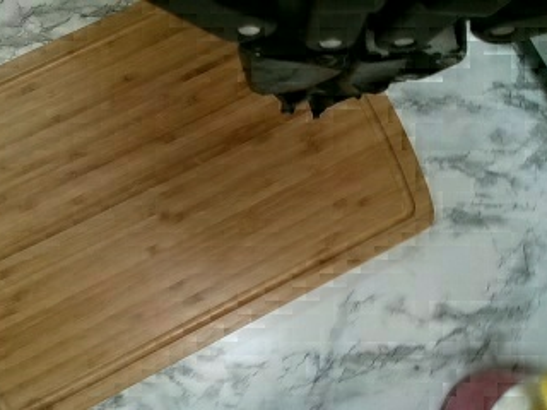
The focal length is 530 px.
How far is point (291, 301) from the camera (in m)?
0.44
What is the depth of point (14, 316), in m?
0.42
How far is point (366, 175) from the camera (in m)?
0.45
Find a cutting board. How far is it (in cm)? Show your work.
Pixel: (123, 209)
Edge pixels: (76, 33), (218, 338)
Size in pixels = sqrt((218 - 76)^2 + (338 - 33)^2) = 336 px
True size ≈ 29.3 cm
Distance = focal length * true size / size in pixels = 530 * 29.3 / 336 = 46.2 cm
